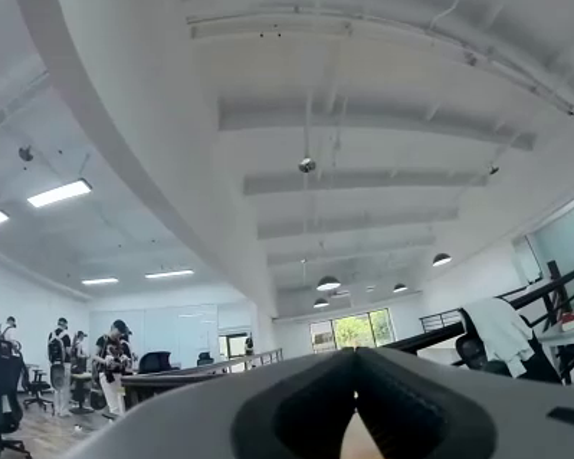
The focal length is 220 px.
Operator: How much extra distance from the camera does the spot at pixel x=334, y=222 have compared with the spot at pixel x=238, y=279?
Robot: 1.23m
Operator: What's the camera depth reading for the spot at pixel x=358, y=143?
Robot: 3.03m
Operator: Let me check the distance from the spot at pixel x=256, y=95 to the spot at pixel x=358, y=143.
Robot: 1.60m
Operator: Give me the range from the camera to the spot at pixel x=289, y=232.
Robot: 4.80m
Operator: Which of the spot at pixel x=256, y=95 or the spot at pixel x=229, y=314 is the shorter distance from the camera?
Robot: the spot at pixel x=256, y=95
